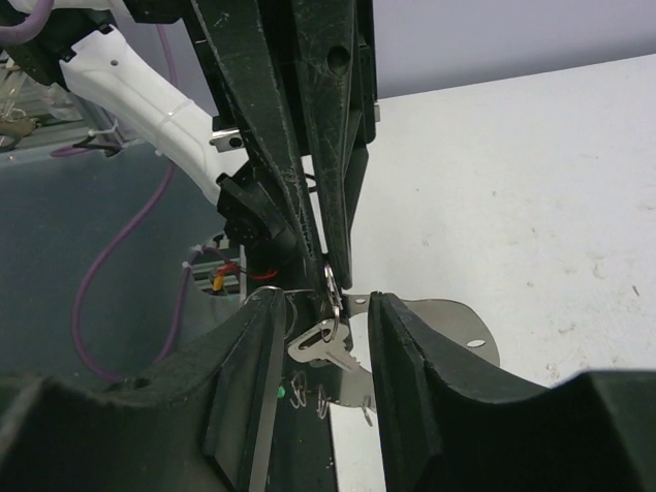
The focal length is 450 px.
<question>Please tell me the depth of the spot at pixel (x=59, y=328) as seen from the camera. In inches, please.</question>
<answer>21.2</answer>
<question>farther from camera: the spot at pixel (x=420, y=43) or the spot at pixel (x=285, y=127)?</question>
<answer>spot at pixel (x=420, y=43)</answer>
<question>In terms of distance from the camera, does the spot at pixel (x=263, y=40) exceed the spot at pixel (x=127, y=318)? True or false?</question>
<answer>False.</answer>
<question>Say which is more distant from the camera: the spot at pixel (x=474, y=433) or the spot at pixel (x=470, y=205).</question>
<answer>spot at pixel (x=470, y=205)</answer>
